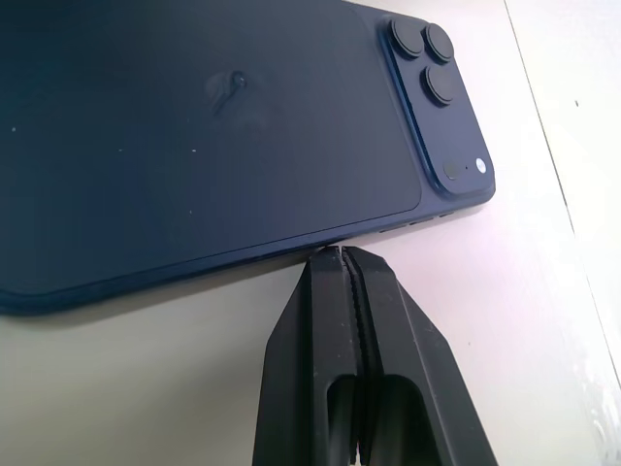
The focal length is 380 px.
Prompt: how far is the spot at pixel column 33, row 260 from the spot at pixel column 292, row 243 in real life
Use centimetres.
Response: About 5.3 cm.

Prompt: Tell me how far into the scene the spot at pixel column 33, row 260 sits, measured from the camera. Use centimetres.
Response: About 7.1 cm.

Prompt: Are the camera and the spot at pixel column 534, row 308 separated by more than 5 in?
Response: Yes.

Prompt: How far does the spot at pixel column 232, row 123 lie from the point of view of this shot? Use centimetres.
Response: About 9.6 cm.

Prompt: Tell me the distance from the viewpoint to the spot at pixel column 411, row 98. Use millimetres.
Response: About 137 mm.

